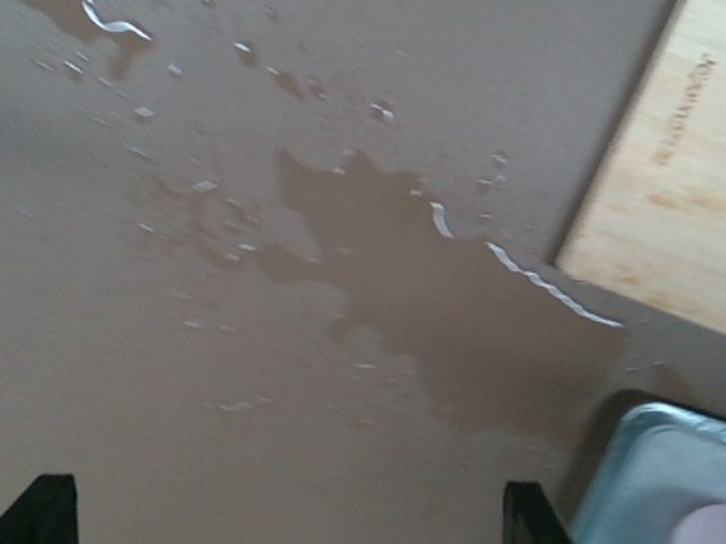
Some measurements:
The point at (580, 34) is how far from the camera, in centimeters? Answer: 44.4 cm
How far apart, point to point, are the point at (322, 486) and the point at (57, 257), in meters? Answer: 0.244 m
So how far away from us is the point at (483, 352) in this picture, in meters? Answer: 0.499 m
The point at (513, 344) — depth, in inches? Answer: 19.6 in
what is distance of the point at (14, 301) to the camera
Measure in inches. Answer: 18.9 in
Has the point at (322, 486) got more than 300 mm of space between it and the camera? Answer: yes
